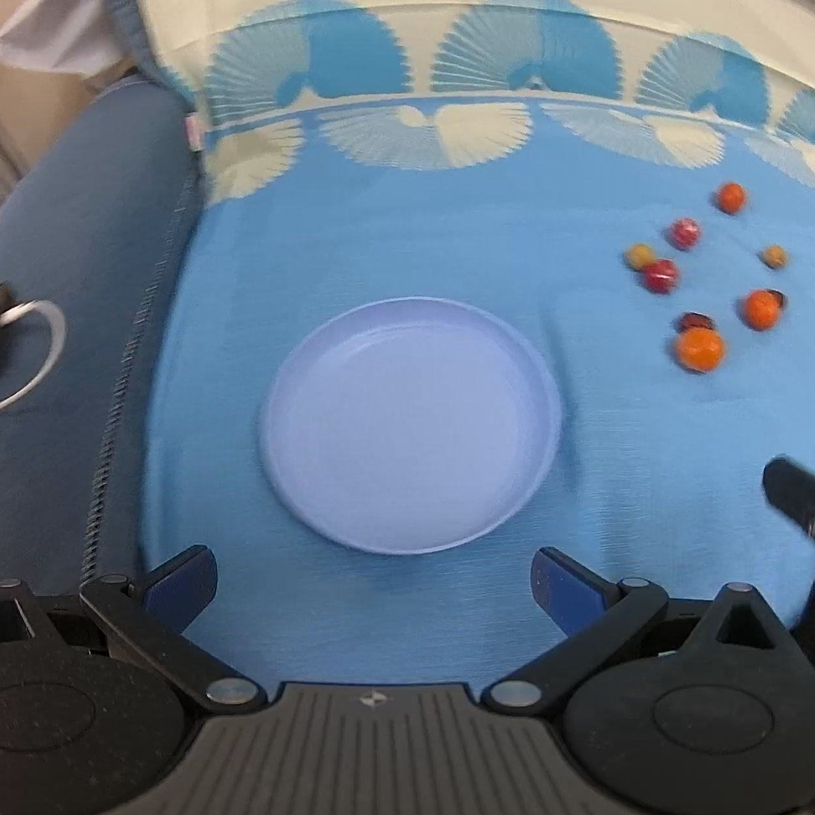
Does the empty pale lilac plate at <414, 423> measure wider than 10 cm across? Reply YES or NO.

YES

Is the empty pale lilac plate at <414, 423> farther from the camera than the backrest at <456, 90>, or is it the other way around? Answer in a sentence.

Measured from the camera, the farther of the empty pale lilac plate at <414, 423> and the backrest at <456, 90> is the backrest.

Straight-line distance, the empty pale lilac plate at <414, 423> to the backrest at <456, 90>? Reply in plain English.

Straight-line distance, the empty pale lilac plate at <414, 423> to the backrest at <456, 90>: 47.6 cm.

